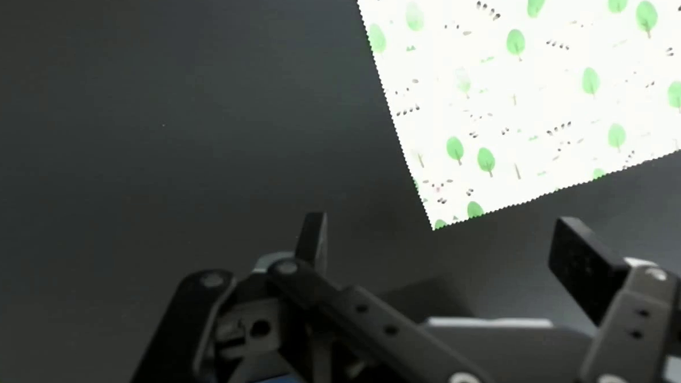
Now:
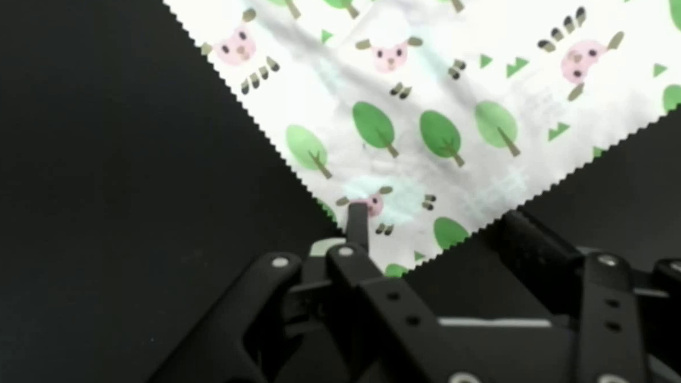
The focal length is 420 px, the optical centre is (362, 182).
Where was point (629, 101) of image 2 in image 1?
[578, 167]
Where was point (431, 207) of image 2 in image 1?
[469, 194]
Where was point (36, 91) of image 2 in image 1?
[284, 86]
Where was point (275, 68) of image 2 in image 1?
[417, 108]
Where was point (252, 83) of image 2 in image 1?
[403, 112]
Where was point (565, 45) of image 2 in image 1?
[557, 135]
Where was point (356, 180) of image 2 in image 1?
[436, 173]
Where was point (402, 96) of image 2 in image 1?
[474, 136]
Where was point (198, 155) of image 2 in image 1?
[358, 139]
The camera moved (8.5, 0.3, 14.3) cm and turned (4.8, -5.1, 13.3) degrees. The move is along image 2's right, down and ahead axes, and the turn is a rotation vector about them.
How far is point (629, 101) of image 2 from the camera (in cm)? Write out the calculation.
Match in image 1: (578, 167)
Lens distortion: small
Without the rotation = (578, 167) rotated by (-4.8, 5.1, -13.3) degrees = (620, 146)
Disparity in y = 146 - 101 = 45 px
Pixels from centre = 146 - 182 = -36 px
Depth = (focal length × move down - pixels from centre × move ahead) / disparity = (420 × 0.3 - (-36) × 14.3) / 45 = (126 - (-514.8)) / 45 = 640.8 / 45 = 14.2 cm
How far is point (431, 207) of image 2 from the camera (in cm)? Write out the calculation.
Match in image 1: (469, 194)
Lens distortion: small
Without the rotation = (469, 194) rotated by (-4.8, 5.1, -13.3) degrees = (514, 200)
Disparity in x = 514 - 431 = 83 px
Pixels from centre = 514 - 362 = 152 px
Depth = (focal length × move right - pixels from centre × move ahead) / disparity = (420 × 8.5 - 152 × 14.3) / 83 = (3570 - 2173.6) / 83 = 1396.4 / 83 = 16.8 cm
